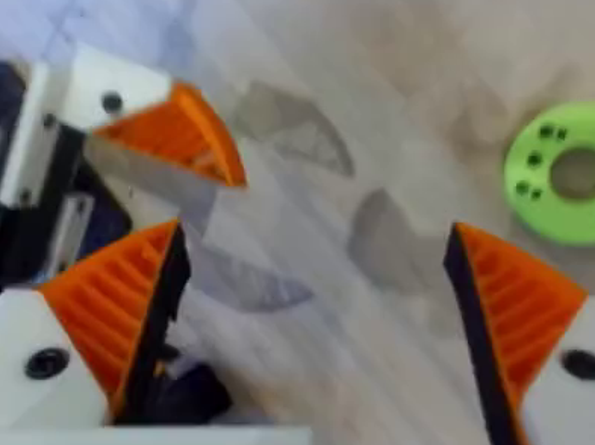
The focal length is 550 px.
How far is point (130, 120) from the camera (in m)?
0.266
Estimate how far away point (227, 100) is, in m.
0.434
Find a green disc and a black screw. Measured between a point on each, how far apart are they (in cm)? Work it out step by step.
Green disc: at (592, 127), depth ≈ 33.1 cm
Black screw: at (47, 364), depth ≈ 14.1 cm
Gap in the image plane ≈ 25.5 cm
Depth gap = 33.1 - 14.1 = 19.0 cm
Straight-line distance = sqrt(gap in the image plane^2 + depth gap^2) = sqrt(25.5^2 + 19.0^2) = 31.8 cm
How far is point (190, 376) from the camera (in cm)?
45.7
